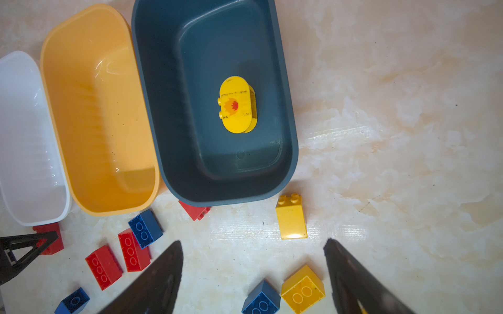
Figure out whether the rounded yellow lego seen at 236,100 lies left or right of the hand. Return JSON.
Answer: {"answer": "left"}
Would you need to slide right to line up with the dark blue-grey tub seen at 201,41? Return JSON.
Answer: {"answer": false}
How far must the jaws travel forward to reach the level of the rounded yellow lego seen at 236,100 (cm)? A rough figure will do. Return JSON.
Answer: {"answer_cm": 15}
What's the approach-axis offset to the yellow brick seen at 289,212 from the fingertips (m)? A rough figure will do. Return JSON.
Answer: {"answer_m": 0.10}
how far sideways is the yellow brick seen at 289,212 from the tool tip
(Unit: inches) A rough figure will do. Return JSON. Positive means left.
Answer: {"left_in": -2}
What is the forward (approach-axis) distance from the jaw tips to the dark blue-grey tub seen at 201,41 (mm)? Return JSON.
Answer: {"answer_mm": 228}
